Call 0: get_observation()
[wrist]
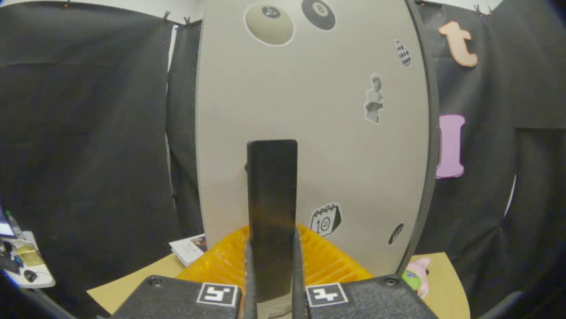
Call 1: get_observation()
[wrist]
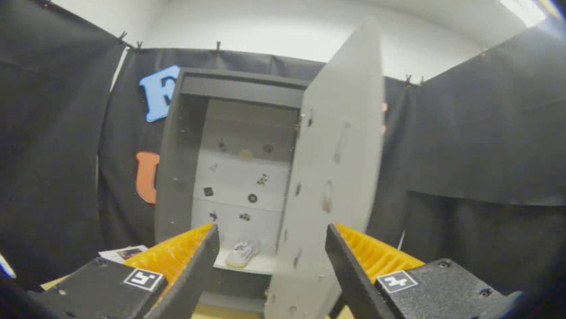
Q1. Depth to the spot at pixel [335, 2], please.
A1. 140.0 cm

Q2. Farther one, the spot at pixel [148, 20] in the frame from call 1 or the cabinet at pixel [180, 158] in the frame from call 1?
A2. The spot at pixel [148, 20] in the frame from call 1

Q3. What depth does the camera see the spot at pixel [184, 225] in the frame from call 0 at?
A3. 119.4 cm

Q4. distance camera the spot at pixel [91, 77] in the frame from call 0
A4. 69.2 cm

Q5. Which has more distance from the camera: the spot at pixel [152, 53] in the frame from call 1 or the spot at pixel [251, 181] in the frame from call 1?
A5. The spot at pixel [152, 53] in the frame from call 1

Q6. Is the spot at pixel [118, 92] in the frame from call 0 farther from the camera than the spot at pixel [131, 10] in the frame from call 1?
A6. No

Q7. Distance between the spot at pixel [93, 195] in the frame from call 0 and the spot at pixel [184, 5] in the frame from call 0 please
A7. 178.5 cm

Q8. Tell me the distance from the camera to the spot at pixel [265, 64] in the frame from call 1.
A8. 107.1 cm

